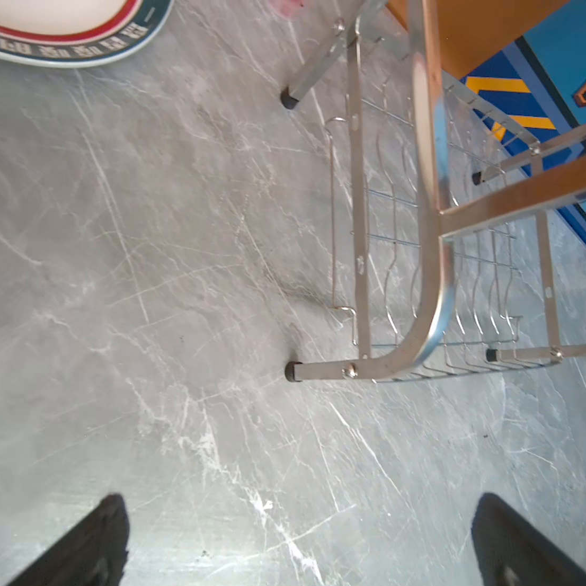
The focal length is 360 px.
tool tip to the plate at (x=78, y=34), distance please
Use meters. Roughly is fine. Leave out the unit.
0.29
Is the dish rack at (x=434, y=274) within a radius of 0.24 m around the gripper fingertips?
yes
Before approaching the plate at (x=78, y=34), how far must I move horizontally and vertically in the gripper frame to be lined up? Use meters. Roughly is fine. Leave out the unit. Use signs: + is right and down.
-0.14, -0.13
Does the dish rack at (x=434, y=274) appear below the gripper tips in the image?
no
